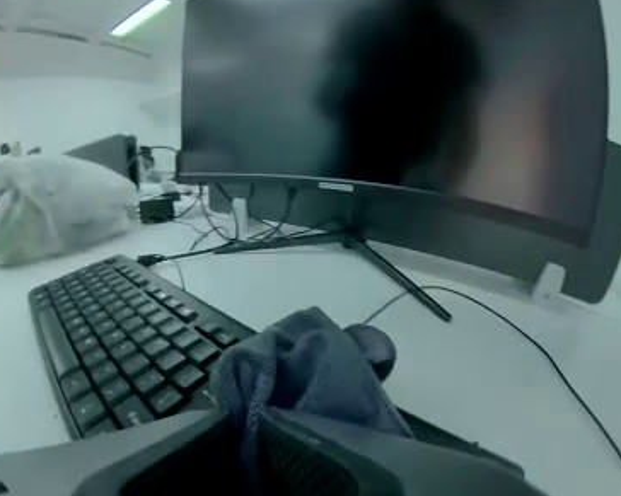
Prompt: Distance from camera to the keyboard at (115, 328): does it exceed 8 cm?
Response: yes

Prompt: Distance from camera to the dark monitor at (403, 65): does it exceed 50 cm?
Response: no

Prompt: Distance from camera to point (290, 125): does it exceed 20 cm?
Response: yes

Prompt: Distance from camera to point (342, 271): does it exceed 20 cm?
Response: yes

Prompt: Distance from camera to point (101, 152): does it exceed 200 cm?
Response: no

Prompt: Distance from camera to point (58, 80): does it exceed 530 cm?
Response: no

